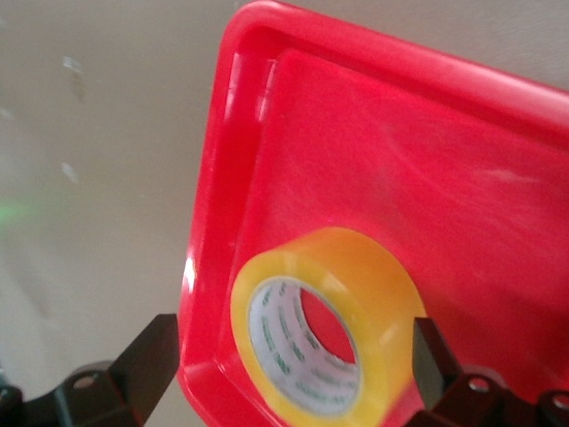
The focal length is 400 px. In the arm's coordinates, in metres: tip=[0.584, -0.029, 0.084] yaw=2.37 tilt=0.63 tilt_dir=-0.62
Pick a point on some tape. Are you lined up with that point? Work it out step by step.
Tape: at (324, 328)
Where the gripper would land, going straight down: (357, 283)
Offset right in the image: about -0.050 m
Offset up in the image: about -0.063 m
Image right, in the arm's axes = (cos(yaw), sin(yaw)) = (cos(2.37), sin(2.37)) = (-0.717, 0.697)
Image up, in the arm's axes = (-sin(yaw), cos(yaw)) = (-0.697, -0.717)
Move = offset right * image right + offset up * image up = -0.050 * (-0.717, 0.697) + (-0.063) * (-0.697, -0.717) = (0.080, 0.010) m
Goal = tip + move = (0.584, -0.029) + (0.080, 0.010) = (0.664, -0.019) m
Length of the move = sqrt(0.080^2 + 0.010^2) = 0.081 m
Lined up (within 0.02 m)? 0.081 >= 0.02, so no
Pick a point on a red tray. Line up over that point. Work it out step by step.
Red tray: at (490, 200)
Where the gripper would land, going straight down: (357, 283)
Offset right in the image: about 0.051 m
Offset up in the image: about 0.042 m
Image right, in the arm's axes = (cos(yaw), sin(yaw)) = (cos(2.37), sin(2.37)) = (-0.717, 0.697)
Image up, in the arm's axes = (-sin(yaw), cos(yaw)) = (-0.697, -0.717)
Move = offset right * image right + offset up * image up = 0.051 * (-0.717, 0.697) + 0.042 * (-0.697, -0.717) = (-0.066, 0.005) m
Goal = tip + move = (0.584, -0.029) + (-0.066, 0.005) = (0.518, -0.024) m
Length of the move = sqrt((-0.066)^2 + 0.005^2) = 0.066 m
Lined up already (within 0.02 m)? 0.066 >= 0.02, so no
